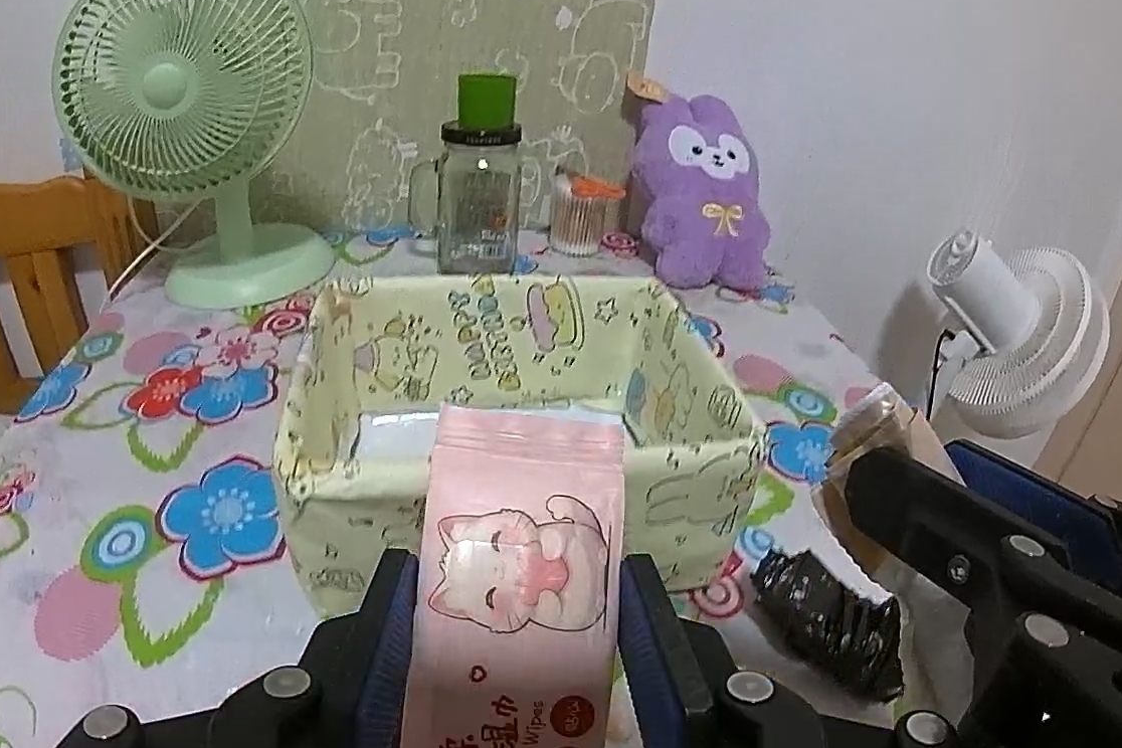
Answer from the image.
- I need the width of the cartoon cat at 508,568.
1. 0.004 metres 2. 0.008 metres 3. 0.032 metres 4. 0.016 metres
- 3
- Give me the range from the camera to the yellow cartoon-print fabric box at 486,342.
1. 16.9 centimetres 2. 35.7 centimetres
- 2
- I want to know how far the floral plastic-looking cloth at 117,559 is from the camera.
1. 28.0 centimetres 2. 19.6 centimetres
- 1
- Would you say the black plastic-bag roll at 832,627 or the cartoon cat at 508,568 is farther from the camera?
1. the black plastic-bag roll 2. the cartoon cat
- 1
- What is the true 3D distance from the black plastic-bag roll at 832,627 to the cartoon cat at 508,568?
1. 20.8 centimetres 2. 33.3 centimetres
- 1
